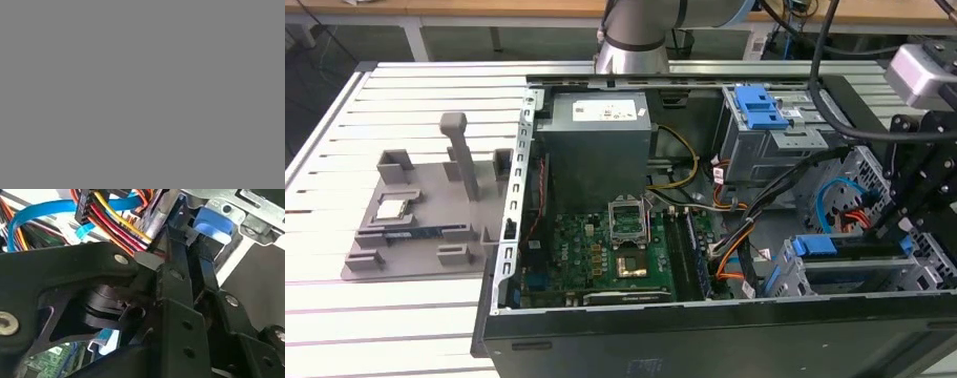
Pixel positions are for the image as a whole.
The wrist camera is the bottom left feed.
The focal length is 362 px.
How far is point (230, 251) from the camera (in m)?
0.165
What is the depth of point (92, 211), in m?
0.158
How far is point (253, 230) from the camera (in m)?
0.157
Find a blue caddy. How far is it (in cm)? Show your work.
Position in the image: (212, 229)
Edges: (195, 216), (232, 234)
Apparent span = √((232 - 195)² + (234 - 216)²) = 41 px
Actual span ≈ 1.7 cm
Depth = focal length × actual span / apparent span = 362 × 1.7 / 41 = 15.0 cm
